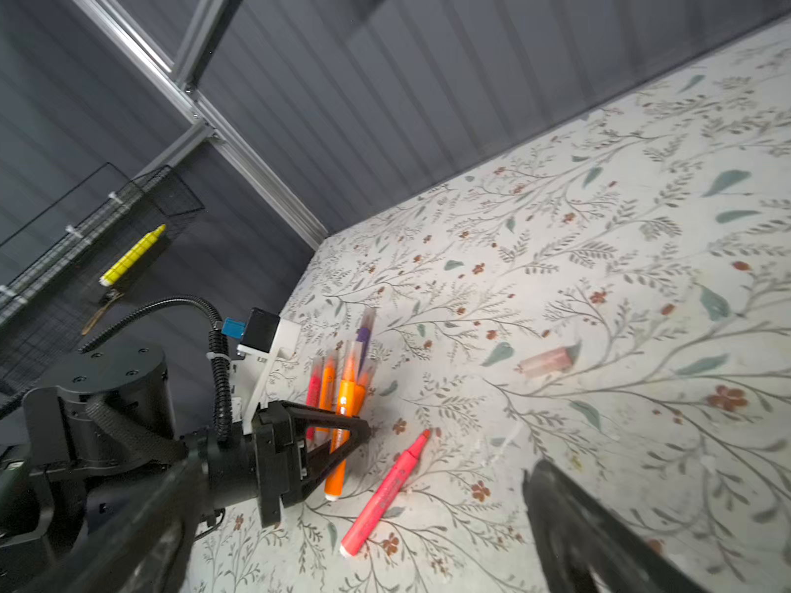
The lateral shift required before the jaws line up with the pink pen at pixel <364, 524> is 5 millimetres left.
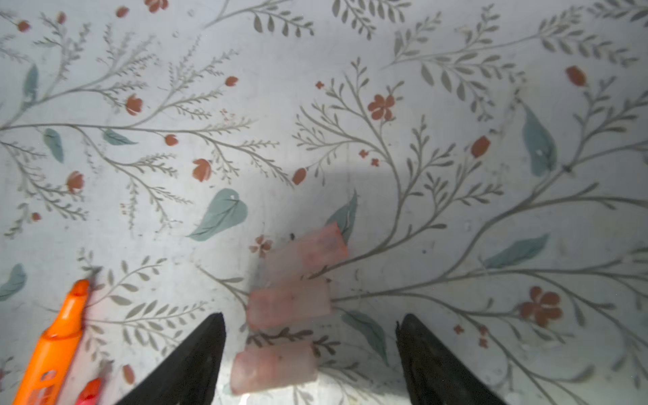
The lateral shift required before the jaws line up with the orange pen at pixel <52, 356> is 128 millimetres left.
